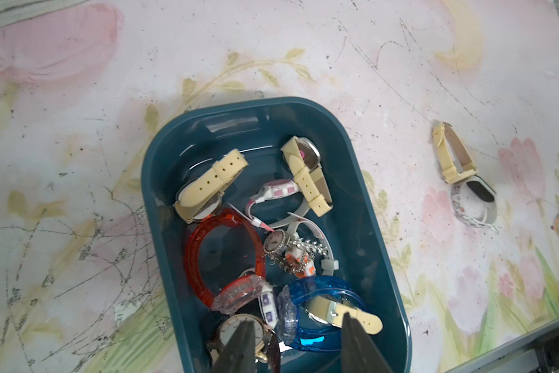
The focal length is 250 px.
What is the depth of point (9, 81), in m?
0.201
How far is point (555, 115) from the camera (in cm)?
46.1
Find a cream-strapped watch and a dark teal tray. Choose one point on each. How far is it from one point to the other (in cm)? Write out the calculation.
Cream-strapped watch: pixel (201, 196), depth ≈ 18.4 cm
Dark teal tray: pixel (255, 125), depth ≈ 22.3 cm
Offset across the image ≈ 6.8 cm
Depth offset = 22.3 - 18.4 = 3.9 cm
Straight-line distance = √(offset across the image² + depth offset²) = √(6.8² + 3.9²) = 7.8 cm
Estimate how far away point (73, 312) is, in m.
0.189
